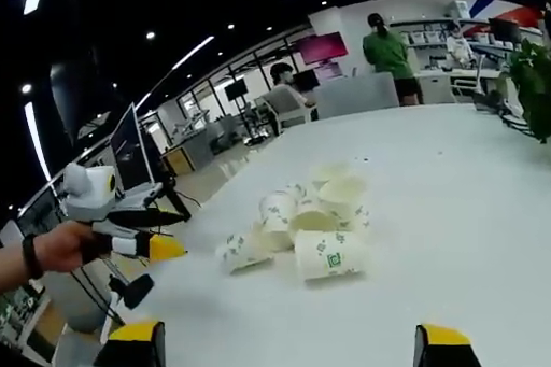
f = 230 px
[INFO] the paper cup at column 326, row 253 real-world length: 8.9 cm.
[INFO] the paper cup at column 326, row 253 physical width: 5.5 cm.
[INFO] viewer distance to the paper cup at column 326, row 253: 27.3 cm.
